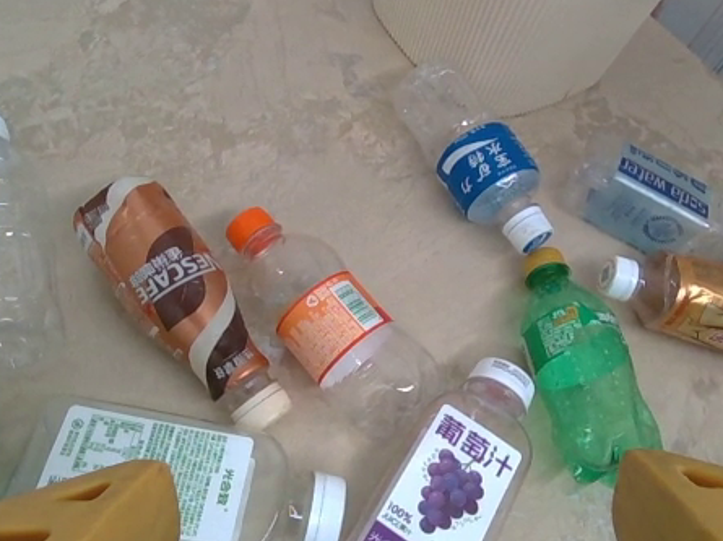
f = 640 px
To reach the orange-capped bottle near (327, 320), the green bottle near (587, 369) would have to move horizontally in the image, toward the left.
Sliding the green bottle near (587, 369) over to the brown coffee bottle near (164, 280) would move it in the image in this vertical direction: up.
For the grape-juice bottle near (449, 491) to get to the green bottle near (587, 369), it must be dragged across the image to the right.
